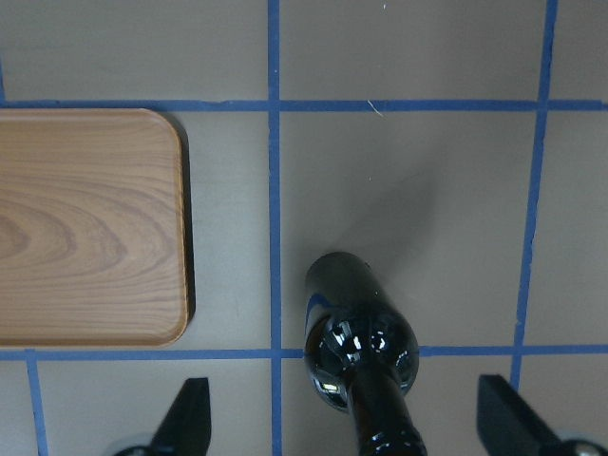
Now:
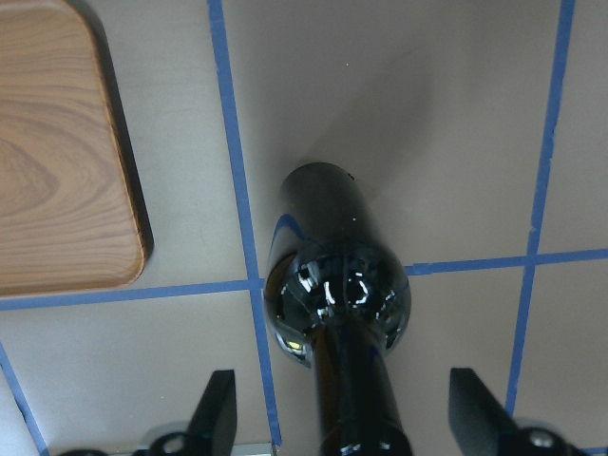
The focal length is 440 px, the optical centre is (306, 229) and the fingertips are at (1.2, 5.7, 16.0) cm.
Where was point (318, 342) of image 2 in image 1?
[351, 379]
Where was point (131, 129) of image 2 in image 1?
[194, 214]
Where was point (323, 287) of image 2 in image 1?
[353, 341]
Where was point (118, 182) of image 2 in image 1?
[176, 256]
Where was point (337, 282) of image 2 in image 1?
[364, 337]
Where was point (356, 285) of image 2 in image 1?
[378, 340]
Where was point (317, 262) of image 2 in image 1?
[348, 322]
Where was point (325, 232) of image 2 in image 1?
[352, 301]
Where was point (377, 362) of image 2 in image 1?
[398, 396]
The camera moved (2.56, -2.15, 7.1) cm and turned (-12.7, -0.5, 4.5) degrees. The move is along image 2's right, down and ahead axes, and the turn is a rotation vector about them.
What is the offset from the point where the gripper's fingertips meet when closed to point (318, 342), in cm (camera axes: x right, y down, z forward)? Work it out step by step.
In image 1: (351, 379)
Lens distortion: small
With the camera's turn undone = (351, 379) rotated by (12.7, 0.5, -4.5) degrees = (360, 273)
Shift in y = 273 - 342 = -69 px
Pixels from centre = 273 - 229 = 44 px
Depth = (focal length * move down - pixels from centre * move ahead) / shift = (440 * (-2.15) - 44 * 7.1) / (-69) = (-946 - 312.4) / (-69) = -1258.4 / (-69) = 18.2 cm
Right of the camera = (x - centre x) * depth / focal length = (318 - 306) * 18.2 / 440 = 0.5 cm
Down from the camera = (y - centre y) * depth / focal length = (342 - 229) * 18.2 / 440 = 4.7 cm
From the fingertips = (right, down, depth) - fingertips = (0.5, 4.7, 18.2) - (1.2, 5.7, 16.0) = (-0.7, -1.0, 2.2) cm
Between the fingers? no
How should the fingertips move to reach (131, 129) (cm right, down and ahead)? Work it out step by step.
In image 1: (194, 214)
Lens distortion: small
With the camera's turn undone = (194, 214) rotated by (12.7, 0.5, -4.5) degrees = (190, 123)
Shift in x = 190 - 131 = 59 px
Pixels from centre = 190 - 306 = -116 px
Depth = (focal length * move right - pixels from centre * move ahead) / shift = (440 * 2.56 - (-116) * 7.1) / 59 = (1126.4 - (-823.6)) / 59 = 1950 / 59 = 33.1 cm
Right of the camera = (x - centre x) * depth / focal length = (131 - 306) * 33.1 / 440 = -13.2 cm
Down from the camera = (y - centre y) * depth / focal length = (129 - 229) * 33.1 / 440 = -7.5 cm
From the fingertips = (right, down, depth) - fingertips = (-13.2, -7.5, 33.1) - (1.2, 5.7, 16.0) = (-14.4, -13.2, 17.1) cm
Between the fingers? no
